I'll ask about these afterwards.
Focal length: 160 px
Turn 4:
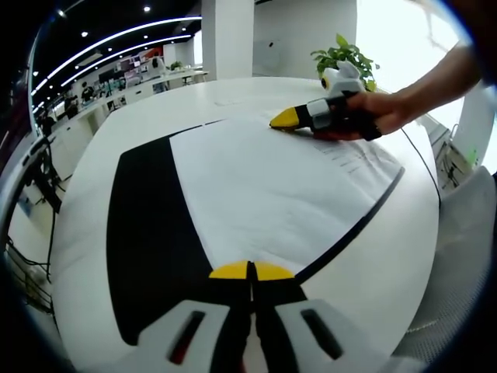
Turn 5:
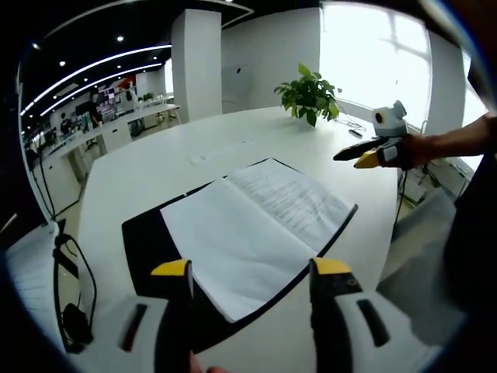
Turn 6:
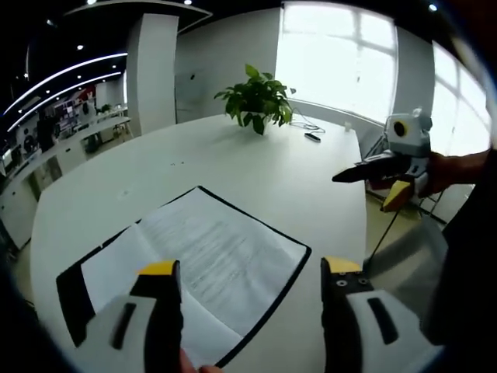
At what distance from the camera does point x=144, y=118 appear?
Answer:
It's roughly 2.077 meters from the lens.
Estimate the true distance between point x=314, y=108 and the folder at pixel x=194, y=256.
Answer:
Just about 2.332 meters.
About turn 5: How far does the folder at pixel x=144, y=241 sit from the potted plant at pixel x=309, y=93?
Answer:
I'd say 0.982 meters.
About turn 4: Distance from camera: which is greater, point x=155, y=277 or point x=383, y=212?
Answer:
My answer is point x=383, y=212.
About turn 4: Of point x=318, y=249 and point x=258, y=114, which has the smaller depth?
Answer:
That would be point x=318, y=249.
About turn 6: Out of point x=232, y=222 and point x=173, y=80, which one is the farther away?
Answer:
Point x=173, y=80 is deeper.
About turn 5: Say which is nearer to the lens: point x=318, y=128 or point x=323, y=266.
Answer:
Point x=323, y=266, by the look of it.
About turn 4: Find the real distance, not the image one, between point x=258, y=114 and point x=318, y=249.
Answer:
That's roughly 0.299 meters.
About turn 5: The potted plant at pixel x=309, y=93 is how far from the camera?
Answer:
0.775 meters, roughly.
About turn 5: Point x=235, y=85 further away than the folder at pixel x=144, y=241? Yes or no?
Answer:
Yes
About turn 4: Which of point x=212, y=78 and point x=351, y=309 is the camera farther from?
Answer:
Point x=212, y=78 lies farther out.
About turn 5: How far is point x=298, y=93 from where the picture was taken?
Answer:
Approximately 0.793 meters.
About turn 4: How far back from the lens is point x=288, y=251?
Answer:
Roughly 0.127 meters.
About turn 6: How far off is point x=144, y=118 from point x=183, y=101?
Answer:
1.171 meters
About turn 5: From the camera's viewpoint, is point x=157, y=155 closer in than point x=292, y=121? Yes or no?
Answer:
Yes
